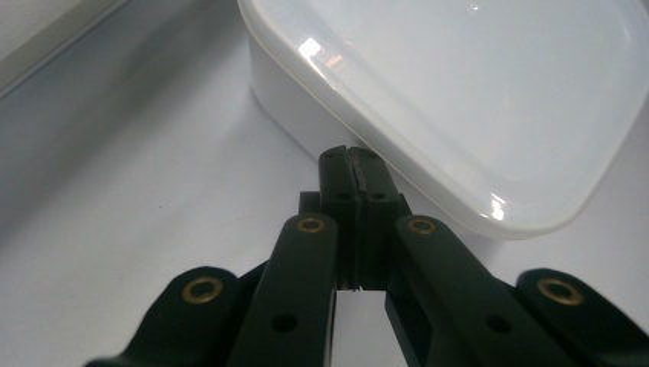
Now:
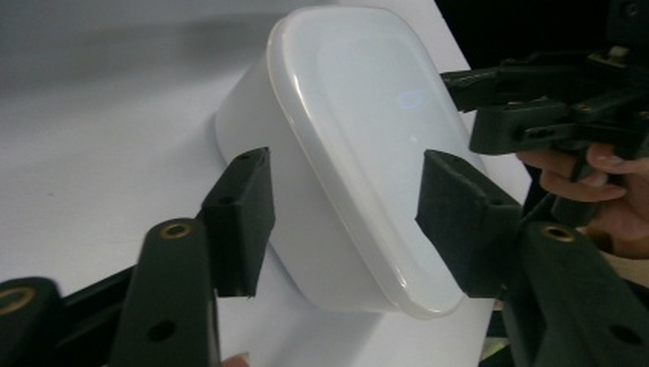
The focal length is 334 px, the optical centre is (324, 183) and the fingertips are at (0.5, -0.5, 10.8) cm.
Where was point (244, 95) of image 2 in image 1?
[265, 71]
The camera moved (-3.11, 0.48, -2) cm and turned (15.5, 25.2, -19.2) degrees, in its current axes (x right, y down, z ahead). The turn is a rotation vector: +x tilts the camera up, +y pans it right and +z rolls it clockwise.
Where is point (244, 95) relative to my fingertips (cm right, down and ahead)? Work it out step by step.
Match in image 1: (265, 71)
Lens distortion: small
With the camera's turn undone = (265, 71) rotated by (-15.5, -25.2, 19.2) degrees = (134, 114)
Parallax in x = 134 − 244 = -110 px
Pixels from centre = 134 − 324 = -190 px
Depth = (focal length × move right − pixels from centre × move ahead) ÷ parallax = (334 × (-3.11) − (-190) × (-2)) ÷ (-110) = (-1038.74 − 380) ÷ (-110) = -1418.74 ÷ (-110) = 12.9 cm
Right of the camera = (x − centre x) × depth ÷ focal length = (244 − 324) × 12.9 ÷ 334 = -3.1 cm
Down from the camera = (y − centre y) × depth ÷ focal length = (95 − 183) × 12.9 ÷ 334 = -3.4 cm
From the fingertips = (right, down, depth) − fingertips = (-3.1, -3.4, 12.9) − (0.5, -0.5, 10.8) = (-3.6, -2.9, 2.1) cm
Between the fingers? no
